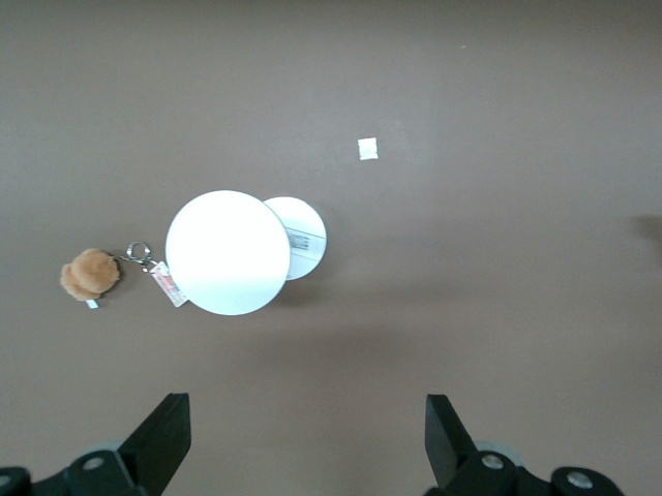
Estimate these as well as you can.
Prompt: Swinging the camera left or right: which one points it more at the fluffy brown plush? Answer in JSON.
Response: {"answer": "left"}

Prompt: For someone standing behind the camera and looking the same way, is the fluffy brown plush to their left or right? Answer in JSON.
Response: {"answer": "left"}

